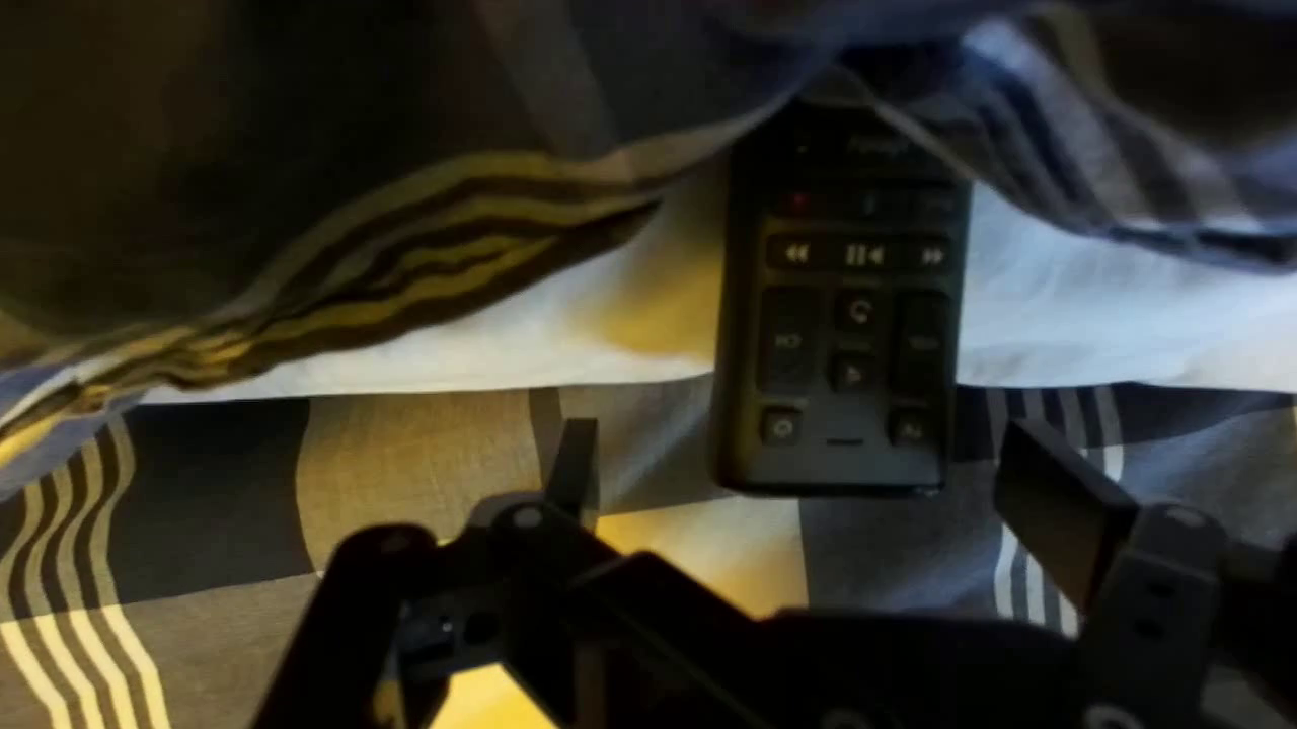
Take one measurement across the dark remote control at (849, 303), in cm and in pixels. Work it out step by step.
Physical size ≈ 4.5 cm
Edges: (722, 294), (957, 312)
Size in the image = sqrt((957 - 722)^2 + (312 - 294)^2) = 236 px
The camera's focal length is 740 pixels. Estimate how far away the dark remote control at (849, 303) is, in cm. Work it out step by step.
Distance = focal length * physical size / size in the image = 740 * 4.5 / 236 = 14.1 cm
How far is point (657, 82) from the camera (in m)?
0.086
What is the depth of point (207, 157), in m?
0.079
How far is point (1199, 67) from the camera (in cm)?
9.0
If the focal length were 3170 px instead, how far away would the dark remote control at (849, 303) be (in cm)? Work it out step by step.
Distance = focal length * physical size / size in the image = 3170 * 4.5 / 236 = 60.4 cm
